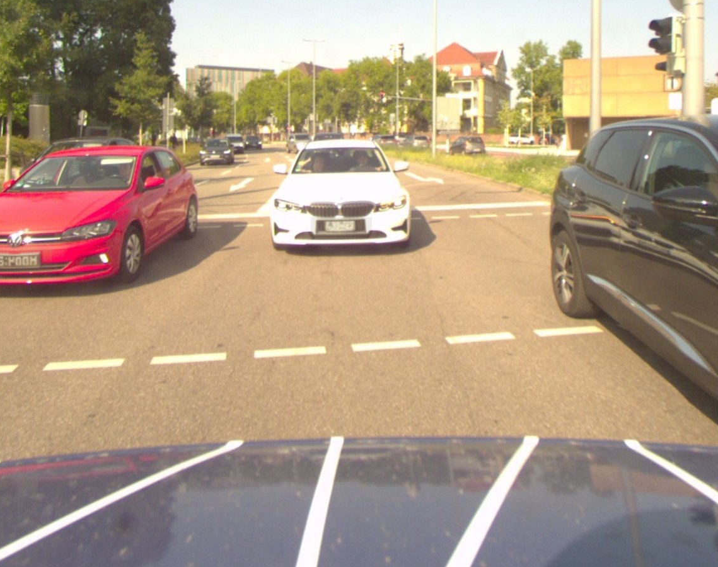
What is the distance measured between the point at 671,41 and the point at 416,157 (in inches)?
833

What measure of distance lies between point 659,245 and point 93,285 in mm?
4854

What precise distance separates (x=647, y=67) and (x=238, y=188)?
38.8m

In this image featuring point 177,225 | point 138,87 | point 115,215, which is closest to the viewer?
point 115,215

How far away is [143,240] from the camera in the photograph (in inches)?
254

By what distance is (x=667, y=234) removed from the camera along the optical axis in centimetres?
299

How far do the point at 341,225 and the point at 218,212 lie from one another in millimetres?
6196

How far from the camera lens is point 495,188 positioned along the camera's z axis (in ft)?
52.0

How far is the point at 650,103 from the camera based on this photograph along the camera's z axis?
143 feet

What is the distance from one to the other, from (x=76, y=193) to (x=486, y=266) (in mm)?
5432

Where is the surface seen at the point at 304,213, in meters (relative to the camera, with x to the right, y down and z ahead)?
(-0.68, -0.88, 7.03)

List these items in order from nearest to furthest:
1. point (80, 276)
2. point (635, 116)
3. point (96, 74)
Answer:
point (80, 276)
point (96, 74)
point (635, 116)

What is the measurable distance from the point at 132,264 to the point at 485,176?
14.2 m

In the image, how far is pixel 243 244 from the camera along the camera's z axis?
893cm

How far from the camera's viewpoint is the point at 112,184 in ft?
27.1

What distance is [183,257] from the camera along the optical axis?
26.3 feet

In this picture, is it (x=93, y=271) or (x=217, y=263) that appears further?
(x=217, y=263)

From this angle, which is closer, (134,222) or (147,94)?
(134,222)

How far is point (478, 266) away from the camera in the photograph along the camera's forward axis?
7.32 m

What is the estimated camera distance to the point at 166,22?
41.0 metres

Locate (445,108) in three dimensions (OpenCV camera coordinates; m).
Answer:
(4.34, -8.61, 27.47)

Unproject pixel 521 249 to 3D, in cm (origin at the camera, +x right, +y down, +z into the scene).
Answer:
(229, -51, 827)

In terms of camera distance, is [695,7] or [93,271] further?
[695,7]
